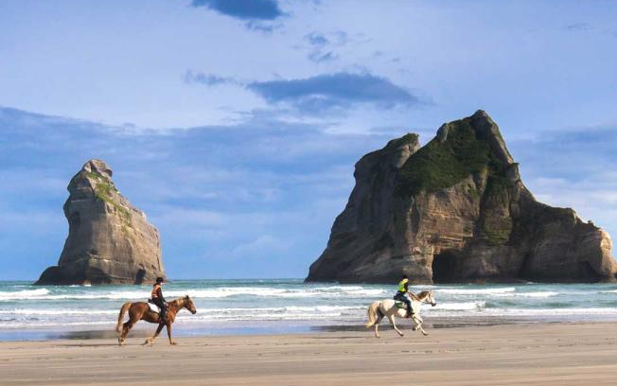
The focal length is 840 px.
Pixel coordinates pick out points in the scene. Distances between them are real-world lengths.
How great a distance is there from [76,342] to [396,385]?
13.3m

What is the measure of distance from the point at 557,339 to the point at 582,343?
1.97 meters

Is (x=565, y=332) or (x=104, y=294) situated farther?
(x=104, y=294)

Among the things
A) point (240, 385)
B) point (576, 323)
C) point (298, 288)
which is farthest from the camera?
point (298, 288)

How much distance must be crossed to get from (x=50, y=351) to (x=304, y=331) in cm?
907

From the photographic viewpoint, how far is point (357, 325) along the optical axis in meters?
28.1

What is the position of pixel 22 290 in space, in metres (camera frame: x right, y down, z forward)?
(-23.47, 8.04, 67.76)

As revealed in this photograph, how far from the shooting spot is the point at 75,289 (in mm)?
72639

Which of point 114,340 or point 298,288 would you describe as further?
point 298,288

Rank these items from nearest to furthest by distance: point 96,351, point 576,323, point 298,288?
point 96,351 < point 576,323 < point 298,288

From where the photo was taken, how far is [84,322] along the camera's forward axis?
31.4 meters

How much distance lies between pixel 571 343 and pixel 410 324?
37.2 feet

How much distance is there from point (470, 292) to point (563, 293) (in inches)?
233

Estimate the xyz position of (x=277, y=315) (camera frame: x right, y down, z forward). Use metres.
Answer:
(-1.30, 5.15, 35.14)

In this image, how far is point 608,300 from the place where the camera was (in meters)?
47.4

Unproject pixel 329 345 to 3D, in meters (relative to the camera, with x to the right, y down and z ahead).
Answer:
(0.48, 3.44, 18.86)

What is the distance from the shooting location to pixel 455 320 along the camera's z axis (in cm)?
3188

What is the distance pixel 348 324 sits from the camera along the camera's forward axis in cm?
2914

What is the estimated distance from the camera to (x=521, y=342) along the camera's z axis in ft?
63.4

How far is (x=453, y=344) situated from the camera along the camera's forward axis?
18919 millimetres

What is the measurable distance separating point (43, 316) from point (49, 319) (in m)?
1.68

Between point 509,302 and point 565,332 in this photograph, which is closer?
point 565,332

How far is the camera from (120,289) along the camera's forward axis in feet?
239
